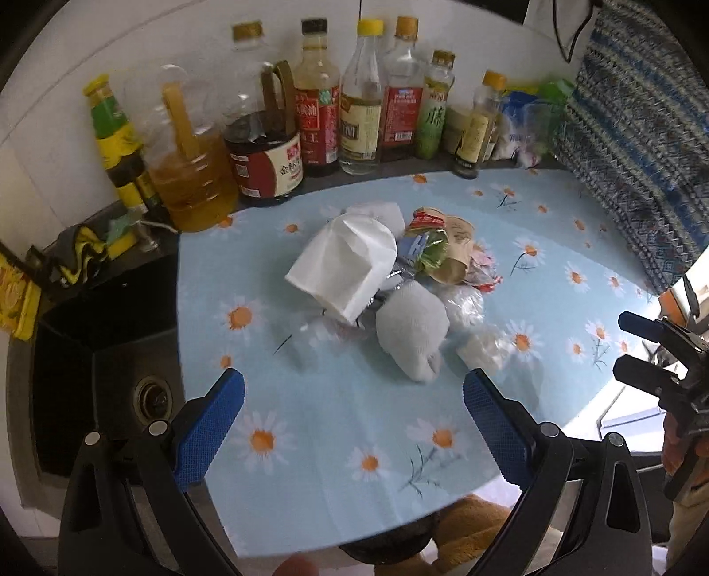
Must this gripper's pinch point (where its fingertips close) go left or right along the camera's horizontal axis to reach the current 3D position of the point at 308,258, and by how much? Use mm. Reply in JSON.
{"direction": "left", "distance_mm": 42}

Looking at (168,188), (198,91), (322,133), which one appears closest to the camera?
(198,91)

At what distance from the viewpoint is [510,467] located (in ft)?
0.212

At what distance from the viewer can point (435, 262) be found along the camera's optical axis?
0.810 feet

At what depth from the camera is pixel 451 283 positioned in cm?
29.3

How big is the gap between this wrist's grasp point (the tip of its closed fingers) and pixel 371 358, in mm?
146

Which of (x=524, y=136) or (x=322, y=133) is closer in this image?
(x=322, y=133)

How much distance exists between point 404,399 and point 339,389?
0.065 metres

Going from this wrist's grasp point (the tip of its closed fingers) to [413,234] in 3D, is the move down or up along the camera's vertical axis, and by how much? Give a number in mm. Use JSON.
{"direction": "up", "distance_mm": 97}

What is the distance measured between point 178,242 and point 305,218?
0.630ft

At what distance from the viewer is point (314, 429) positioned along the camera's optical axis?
0.236m

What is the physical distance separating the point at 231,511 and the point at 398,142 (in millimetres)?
546

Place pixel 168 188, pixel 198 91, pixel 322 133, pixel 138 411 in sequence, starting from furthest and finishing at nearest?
1. pixel 138 411
2. pixel 322 133
3. pixel 168 188
4. pixel 198 91

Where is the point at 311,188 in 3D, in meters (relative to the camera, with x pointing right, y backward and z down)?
(-0.067, -0.387, -0.162)

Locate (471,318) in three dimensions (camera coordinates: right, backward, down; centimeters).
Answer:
(11.7, -26.1, 2.2)

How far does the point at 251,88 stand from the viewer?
23.4 cm

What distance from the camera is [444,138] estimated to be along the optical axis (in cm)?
42.8

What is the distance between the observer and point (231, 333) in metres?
0.276

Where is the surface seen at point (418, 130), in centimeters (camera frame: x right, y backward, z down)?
(10.6, -39.5, -28.2)

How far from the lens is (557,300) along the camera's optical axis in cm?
31.5

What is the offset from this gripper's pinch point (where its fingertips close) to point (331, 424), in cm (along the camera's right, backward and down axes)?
(-2.3, -10.9, 8.6)

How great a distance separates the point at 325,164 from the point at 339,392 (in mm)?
320

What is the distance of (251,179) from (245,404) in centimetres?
27.4

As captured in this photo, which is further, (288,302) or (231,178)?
(231,178)

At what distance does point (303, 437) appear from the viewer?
0.759ft

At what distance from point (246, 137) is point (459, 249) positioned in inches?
10.95

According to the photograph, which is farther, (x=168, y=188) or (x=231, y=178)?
(x=231, y=178)
